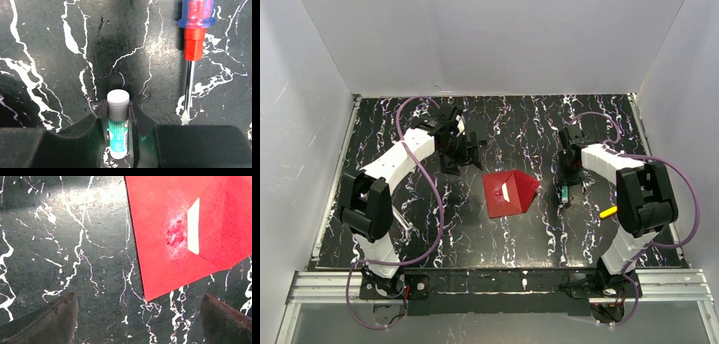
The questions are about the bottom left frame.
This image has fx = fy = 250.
To line the gripper up with the thin white strip located at (194, 227), it needs to move 61 mm right.
The forward distance from the fingertips along the gripper's axis to the thin white strip located at (194, 227) is 128 mm.
